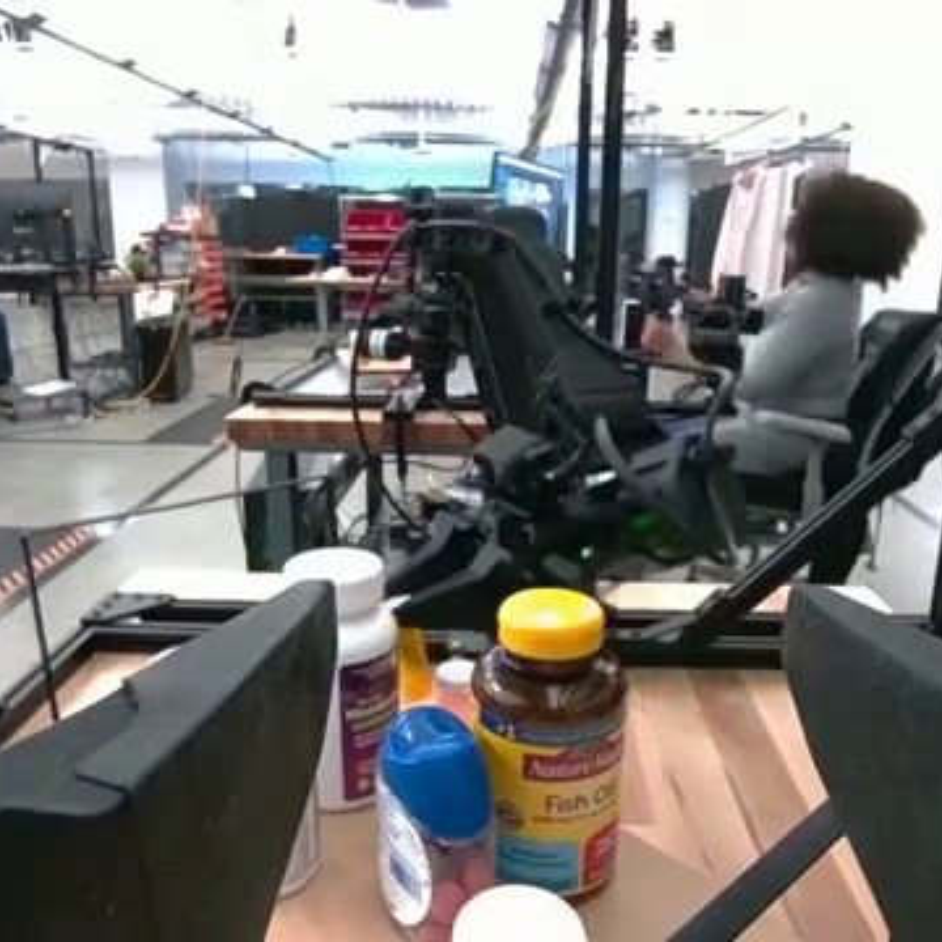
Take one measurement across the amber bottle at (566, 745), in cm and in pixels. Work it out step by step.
Physical span ≈ 6.4 cm
Opposite edges: (482, 745), (624, 745)
Span in pixels = 624 − 482 = 142 px
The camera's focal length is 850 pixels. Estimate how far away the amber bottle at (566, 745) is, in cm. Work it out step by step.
Distance from the camera = focal length × physical span ÷ span in pixels = 850 × 6.4 ÷ 142 = 38.3 cm
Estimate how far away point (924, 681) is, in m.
0.078
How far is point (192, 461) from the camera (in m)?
4.337
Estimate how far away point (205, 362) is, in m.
5.540
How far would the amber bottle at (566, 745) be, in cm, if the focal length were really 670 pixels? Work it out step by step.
Distance from the camera = focal length × physical span ÷ span in pixels = 670 × 6.4 ÷ 142 = 30.2 cm
